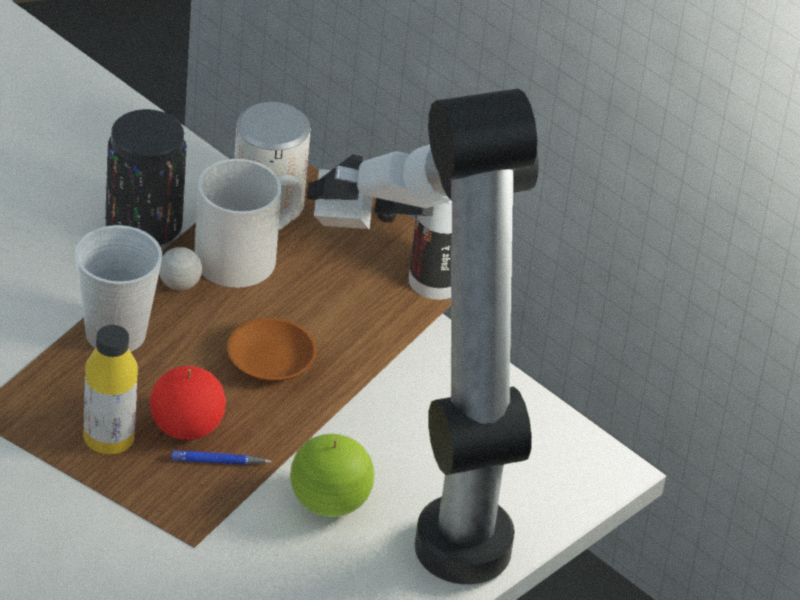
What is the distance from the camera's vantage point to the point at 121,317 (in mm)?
3299

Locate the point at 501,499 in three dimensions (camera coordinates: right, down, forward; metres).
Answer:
(0.096, 0.188, 3.241)

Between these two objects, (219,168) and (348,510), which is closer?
(348,510)

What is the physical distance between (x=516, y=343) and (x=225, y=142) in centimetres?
48.7

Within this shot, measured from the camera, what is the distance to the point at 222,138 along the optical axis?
4.203 m

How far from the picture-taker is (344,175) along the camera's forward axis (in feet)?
10.716

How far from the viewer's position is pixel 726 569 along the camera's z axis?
387.0 cm

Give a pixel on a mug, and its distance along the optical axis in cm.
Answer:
(241, 221), 336.5 cm

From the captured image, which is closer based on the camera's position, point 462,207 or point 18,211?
point 462,207

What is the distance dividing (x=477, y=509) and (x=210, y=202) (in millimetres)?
459

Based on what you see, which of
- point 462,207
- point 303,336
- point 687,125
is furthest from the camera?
point 687,125

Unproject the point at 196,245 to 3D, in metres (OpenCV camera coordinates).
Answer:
(-0.203, -0.054, 3.425)

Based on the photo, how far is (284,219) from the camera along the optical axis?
3.461m

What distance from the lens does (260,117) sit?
3.449 m

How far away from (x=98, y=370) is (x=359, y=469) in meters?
0.258

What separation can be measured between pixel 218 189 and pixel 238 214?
82 mm

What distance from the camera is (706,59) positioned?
350.9cm

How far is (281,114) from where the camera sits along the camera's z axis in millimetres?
3456

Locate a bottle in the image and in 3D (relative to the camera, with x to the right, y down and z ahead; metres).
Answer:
(110, 392), at (-0.268, 0.086, 3.185)
